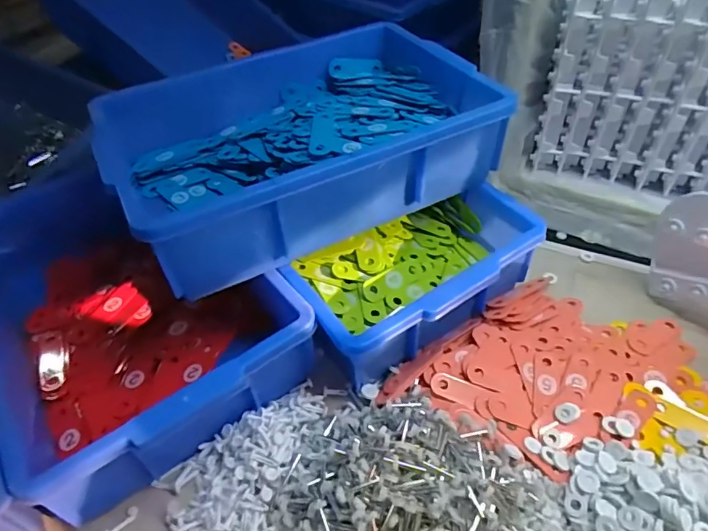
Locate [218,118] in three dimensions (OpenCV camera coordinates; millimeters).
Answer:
(-169, -183, 611)

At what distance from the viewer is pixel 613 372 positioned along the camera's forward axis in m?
0.464

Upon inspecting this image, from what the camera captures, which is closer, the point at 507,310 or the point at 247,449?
the point at 247,449

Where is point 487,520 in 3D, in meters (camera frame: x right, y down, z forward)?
(0.102, 0.194, 0.374)

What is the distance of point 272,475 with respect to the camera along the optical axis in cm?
40.5

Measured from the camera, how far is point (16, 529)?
1.124 feet

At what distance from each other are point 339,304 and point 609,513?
0.903ft

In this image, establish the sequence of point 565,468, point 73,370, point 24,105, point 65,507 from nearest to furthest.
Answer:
1. point 65,507
2. point 565,468
3. point 73,370
4. point 24,105

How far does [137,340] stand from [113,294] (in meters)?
0.081

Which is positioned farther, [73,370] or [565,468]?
[73,370]

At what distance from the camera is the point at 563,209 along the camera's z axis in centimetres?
66.5

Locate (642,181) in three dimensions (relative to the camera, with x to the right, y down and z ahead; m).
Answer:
(0.367, -0.106, 0.624)

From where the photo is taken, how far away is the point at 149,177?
1.828 feet

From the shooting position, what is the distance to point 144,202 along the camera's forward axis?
1.796ft

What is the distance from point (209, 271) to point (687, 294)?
46.8cm

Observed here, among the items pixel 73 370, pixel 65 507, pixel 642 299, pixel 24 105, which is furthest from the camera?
pixel 24 105

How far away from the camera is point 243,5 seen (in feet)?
2.621

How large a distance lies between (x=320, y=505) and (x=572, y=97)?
1.760 feet

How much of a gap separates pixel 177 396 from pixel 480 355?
0.277 meters

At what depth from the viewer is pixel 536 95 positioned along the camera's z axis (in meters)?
0.614

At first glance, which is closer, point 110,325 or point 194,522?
point 194,522

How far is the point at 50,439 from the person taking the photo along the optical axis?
0.423 meters

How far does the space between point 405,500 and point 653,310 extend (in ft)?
1.142
